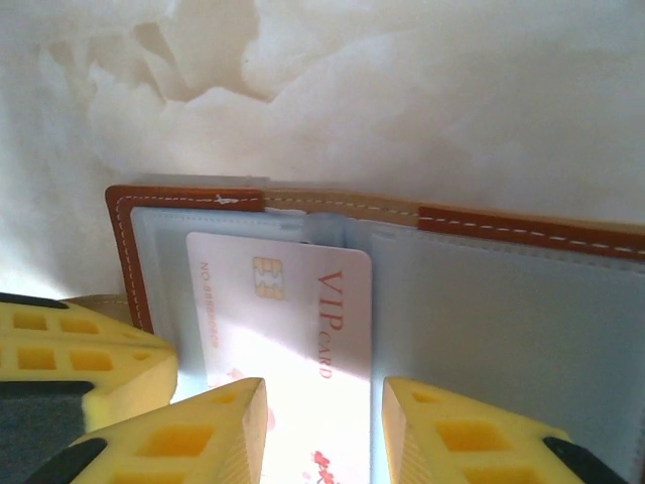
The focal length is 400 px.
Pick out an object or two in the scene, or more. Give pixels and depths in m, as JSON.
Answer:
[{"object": "gold chip", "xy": [268, 277], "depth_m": 0.104}]

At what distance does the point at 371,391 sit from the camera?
0.102m

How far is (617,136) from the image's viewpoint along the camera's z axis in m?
0.075

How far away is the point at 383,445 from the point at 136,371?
0.068 meters

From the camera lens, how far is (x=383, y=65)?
87mm

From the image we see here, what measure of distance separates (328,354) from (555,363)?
0.174 ft

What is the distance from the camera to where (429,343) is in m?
0.096

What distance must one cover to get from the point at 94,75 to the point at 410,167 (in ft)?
0.329

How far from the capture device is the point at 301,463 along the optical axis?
0.118 meters

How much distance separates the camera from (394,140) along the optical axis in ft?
0.300

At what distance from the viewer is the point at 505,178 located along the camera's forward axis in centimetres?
8.5

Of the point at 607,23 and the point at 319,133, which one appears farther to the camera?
the point at 319,133

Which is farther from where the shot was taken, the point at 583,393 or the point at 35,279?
the point at 35,279

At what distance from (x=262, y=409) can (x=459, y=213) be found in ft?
0.205

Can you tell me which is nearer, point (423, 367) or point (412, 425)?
point (412, 425)

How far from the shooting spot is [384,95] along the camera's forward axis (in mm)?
89

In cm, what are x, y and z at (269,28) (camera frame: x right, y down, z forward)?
(-1.3, -5.2, 9.4)

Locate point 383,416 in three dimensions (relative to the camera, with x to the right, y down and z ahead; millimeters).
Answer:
(14, 40, 92)
